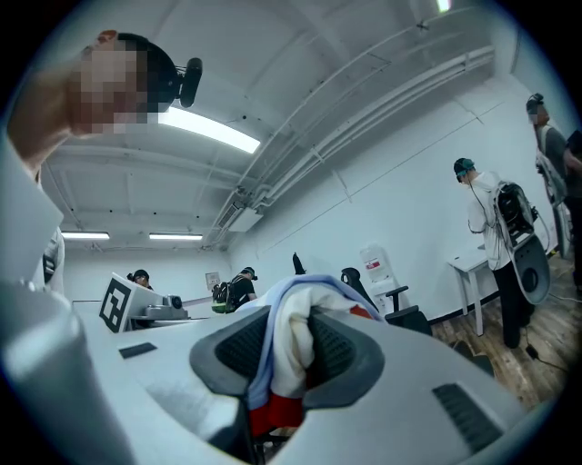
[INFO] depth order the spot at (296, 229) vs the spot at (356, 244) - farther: the spot at (296, 229)
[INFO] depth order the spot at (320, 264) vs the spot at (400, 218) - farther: the spot at (320, 264)
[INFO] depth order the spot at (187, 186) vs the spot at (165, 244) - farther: the spot at (165, 244)
